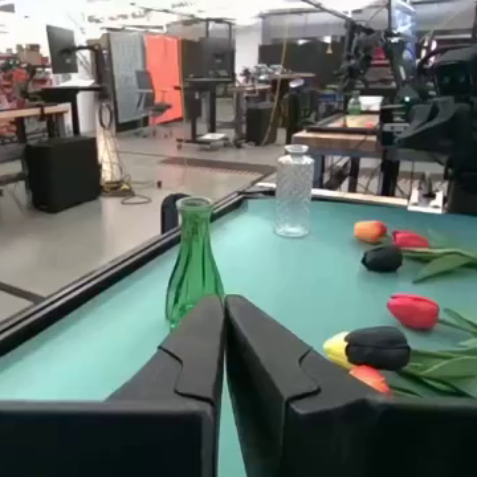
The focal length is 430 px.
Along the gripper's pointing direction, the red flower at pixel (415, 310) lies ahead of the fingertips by 26.5 cm.
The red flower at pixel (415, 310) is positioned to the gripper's right.
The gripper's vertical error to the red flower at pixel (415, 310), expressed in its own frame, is 14.5 cm down.
